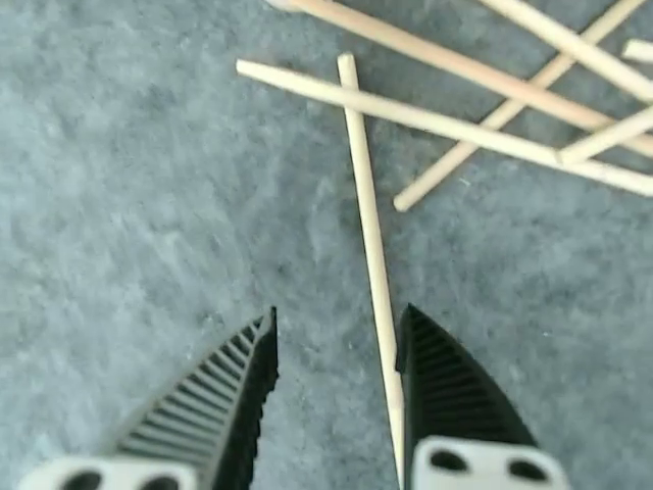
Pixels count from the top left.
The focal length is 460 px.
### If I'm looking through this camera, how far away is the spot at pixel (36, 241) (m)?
0.162

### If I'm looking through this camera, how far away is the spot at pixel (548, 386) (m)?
0.152

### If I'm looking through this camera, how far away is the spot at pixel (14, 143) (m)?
0.161

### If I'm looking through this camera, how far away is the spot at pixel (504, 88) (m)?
0.143

